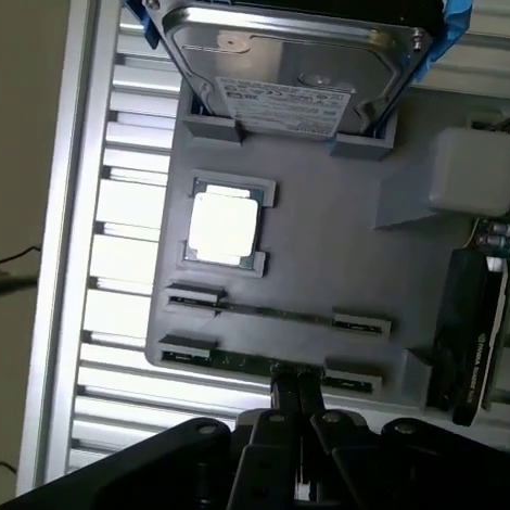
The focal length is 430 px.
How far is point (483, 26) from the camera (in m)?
0.284
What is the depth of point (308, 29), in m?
0.142
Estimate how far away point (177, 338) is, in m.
0.288
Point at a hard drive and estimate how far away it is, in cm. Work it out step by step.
Position in the image: (319, 69)
Edge pixels: (179, 68), (417, 68)
Apparent size = 417 - 179 = 238 px
True size: about 9.9 cm
Depth = focal length * true size / apparent size = 430 * 9.9 / 238 = 17.9 cm
